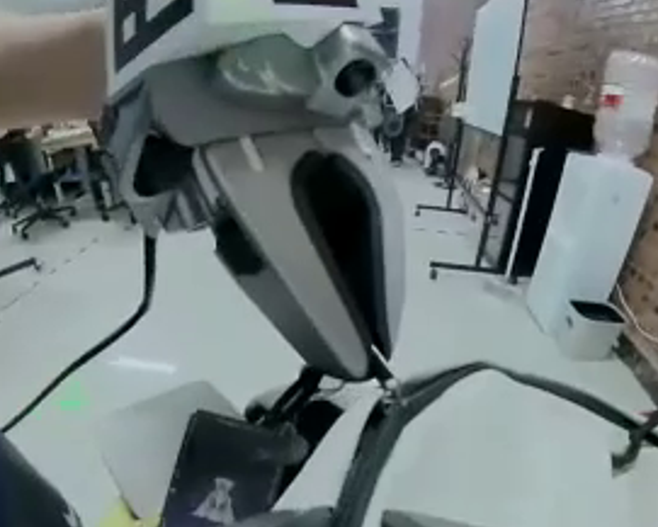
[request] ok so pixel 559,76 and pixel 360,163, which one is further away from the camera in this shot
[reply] Pixel 559,76
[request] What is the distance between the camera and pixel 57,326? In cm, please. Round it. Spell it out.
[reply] One hundred sixty-nine centimetres
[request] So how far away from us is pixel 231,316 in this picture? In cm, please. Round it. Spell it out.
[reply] One hundred seventy-five centimetres
